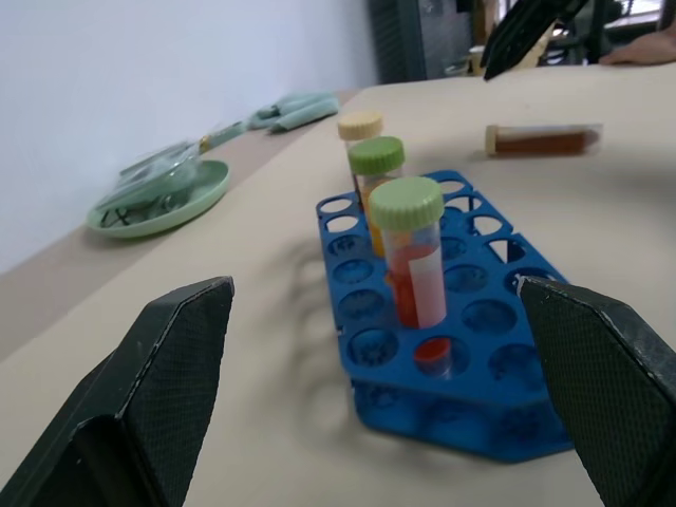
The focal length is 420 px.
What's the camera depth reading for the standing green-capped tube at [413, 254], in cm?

18.9 cm.

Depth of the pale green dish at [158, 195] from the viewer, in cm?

51.1 cm.

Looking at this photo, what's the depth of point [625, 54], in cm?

63.4 cm.

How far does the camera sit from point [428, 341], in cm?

21.0 cm.

